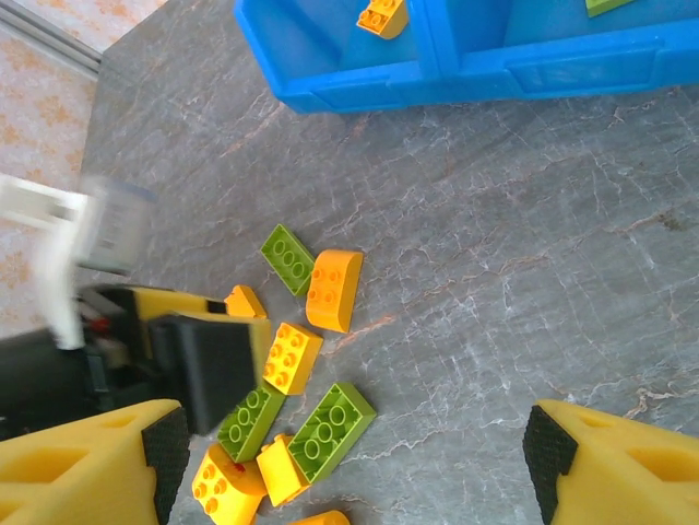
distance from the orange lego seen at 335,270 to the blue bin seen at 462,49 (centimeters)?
I'd say 17.0cm.
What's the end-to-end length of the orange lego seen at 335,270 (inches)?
Best guess, 2.4in.
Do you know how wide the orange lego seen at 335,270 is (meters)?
0.035m or so.
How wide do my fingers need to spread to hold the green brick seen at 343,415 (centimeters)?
Just about 3.6cm.
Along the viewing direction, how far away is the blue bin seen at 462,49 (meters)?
Somewhere near 0.258m.
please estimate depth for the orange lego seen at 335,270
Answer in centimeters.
The depth is 32.1cm.
